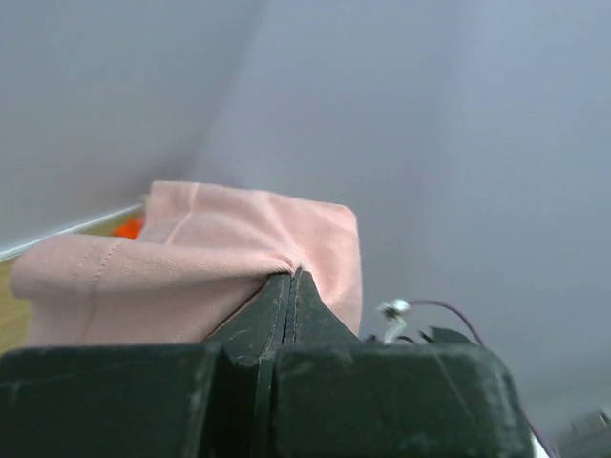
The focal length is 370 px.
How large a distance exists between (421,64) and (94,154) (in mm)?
583

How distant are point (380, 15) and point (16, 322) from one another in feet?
2.51

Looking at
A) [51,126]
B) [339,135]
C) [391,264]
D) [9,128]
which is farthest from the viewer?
[391,264]

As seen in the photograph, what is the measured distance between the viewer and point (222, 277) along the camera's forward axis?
5.44 inches

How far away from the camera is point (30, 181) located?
1.918ft

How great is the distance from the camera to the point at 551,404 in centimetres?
76.7

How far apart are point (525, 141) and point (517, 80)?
95mm

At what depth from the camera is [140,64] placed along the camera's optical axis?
59.4 centimetres

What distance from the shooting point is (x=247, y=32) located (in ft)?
2.39

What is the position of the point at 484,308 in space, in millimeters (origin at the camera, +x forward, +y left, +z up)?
(746, -354, -149)

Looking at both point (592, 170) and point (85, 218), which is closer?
point (592, 170)

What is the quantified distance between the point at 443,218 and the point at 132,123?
60.1 centimetres

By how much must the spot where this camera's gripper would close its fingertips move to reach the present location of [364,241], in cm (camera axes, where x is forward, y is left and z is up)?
(65.2, -12.6, 0.0)

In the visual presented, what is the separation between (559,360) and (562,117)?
464 mm

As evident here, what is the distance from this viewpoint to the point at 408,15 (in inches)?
23.34

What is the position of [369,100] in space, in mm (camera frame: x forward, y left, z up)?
(679, -113, 244)

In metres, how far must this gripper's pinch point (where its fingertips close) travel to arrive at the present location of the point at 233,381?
0.10

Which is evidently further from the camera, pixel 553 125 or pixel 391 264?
pixel 391 264

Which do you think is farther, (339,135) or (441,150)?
(339,135)

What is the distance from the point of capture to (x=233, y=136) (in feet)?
2.78

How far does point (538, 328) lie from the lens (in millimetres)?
713

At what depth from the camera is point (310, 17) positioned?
0.67 metres

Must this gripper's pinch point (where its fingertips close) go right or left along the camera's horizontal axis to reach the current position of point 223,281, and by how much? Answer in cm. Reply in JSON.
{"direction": "left", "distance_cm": 2.6}

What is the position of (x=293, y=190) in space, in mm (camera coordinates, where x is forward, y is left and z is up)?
(837, 32, 98)

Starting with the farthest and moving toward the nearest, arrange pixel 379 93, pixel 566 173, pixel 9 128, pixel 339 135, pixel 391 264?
pixel 391 264 → pixel 339 135 → pixel 379 93 → pixel 566 173 → pixel 9 128

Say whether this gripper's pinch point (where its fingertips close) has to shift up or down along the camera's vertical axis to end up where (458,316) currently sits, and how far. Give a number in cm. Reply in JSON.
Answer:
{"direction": "down", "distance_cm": 15.3}

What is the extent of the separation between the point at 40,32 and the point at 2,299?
414mm
